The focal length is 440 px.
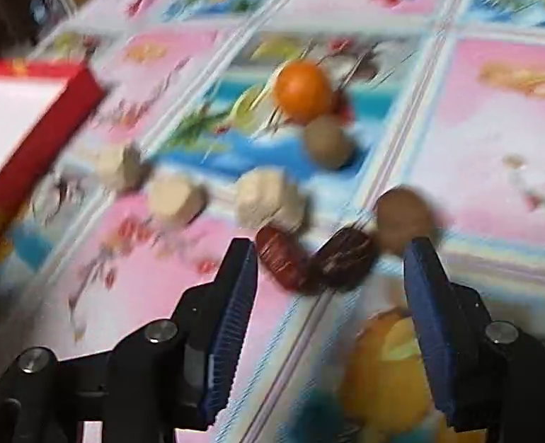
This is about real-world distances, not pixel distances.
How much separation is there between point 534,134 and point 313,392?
141 millimetres

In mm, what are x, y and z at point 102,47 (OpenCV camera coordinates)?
(-169, -159, 376)

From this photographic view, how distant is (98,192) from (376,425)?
0.19m

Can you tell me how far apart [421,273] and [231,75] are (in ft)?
0.69

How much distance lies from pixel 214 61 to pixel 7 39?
3983 mm

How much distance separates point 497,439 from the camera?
0.06 metres

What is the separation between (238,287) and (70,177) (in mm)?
206

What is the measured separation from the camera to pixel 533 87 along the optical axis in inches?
7.04

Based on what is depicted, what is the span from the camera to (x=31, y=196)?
267 mm

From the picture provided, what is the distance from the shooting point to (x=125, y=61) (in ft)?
1.11

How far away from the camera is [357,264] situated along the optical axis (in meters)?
0.15

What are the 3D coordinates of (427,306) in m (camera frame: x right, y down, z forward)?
(0.033, 0.020, 0.091)

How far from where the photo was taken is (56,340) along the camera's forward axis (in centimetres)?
18.8

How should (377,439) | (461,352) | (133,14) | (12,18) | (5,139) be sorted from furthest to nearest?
(12,18), (133,14), (5,139), (377,439), (461,352)

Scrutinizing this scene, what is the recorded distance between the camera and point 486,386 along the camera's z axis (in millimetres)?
69

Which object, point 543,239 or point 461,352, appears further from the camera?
point 543,239

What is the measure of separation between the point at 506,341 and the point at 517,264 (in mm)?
79

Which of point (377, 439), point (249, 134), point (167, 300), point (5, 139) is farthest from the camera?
point (5, 139)

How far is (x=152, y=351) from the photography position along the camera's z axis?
79 mm

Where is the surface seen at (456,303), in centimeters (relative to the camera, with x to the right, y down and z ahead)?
(3.9, 1.9, 8.7)

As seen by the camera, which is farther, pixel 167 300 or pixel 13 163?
pixel 13 163

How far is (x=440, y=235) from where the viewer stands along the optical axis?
0.516ft

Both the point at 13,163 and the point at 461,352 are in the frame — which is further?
the point at 13,163
